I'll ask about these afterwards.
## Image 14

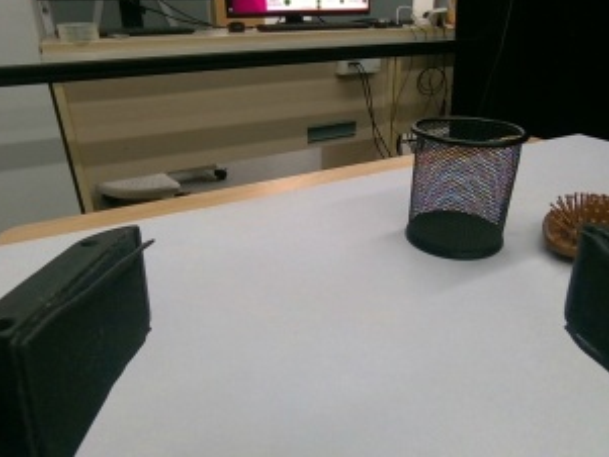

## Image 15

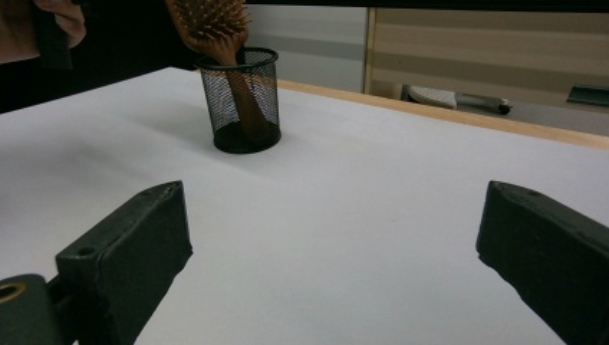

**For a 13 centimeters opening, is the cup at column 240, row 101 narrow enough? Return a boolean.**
True

